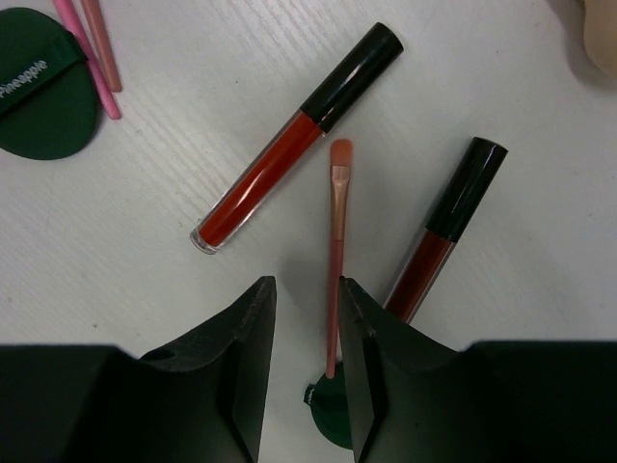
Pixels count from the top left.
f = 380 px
Give an estimate of the distance between the dark green disc seen at (334, 424) and the thin pink brush seen at (336, 241). -> 9.3 cm
So how long's the red lip gloss? -> 10.3 cm
Can you estimate how wide the red lip gloss actually is? -> 1.2 cm
